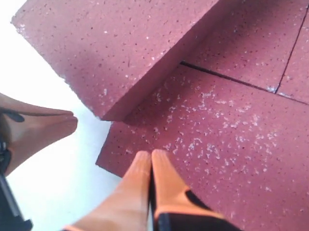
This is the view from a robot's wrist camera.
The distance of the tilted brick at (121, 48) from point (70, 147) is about 15.7 centimetres.
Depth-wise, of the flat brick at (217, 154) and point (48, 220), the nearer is the flat brick at (217, 154).
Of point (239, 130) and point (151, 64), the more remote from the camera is point (239, 130).
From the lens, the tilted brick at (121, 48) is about 17.7 centimetres away.
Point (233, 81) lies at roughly 20.8 centimetres from the camera.
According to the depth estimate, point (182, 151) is 21.0 centimetres from the camera.
